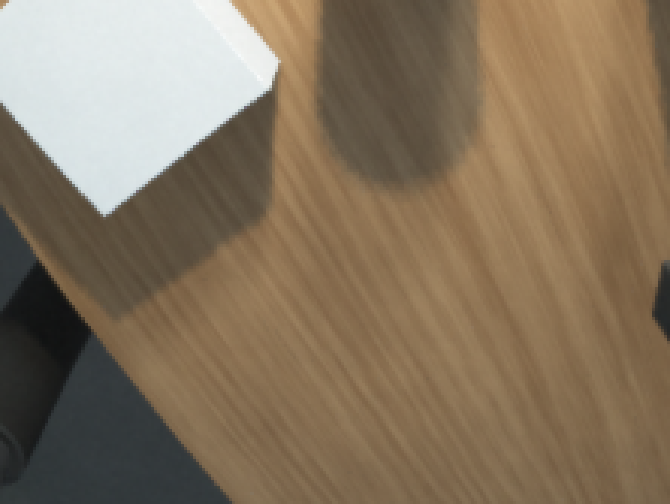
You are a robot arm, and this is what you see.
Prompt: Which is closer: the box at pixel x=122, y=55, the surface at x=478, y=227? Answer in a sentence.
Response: That would be the box at pixel x=122, y=55.

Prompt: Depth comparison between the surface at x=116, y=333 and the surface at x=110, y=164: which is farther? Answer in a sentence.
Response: The surface at x=116, y=333 is further away.

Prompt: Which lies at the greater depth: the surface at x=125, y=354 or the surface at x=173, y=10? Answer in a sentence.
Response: The surface at x=125, y=354 is the more distant one.

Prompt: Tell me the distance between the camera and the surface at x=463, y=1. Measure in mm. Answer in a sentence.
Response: I'd say 425 mm.

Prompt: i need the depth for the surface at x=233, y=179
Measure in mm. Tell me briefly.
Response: 482 mm from the camera.

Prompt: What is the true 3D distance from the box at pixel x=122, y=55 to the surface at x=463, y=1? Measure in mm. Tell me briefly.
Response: About 193 mm.

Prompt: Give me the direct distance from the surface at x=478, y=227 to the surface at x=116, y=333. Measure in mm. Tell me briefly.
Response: Just about 263 mm.

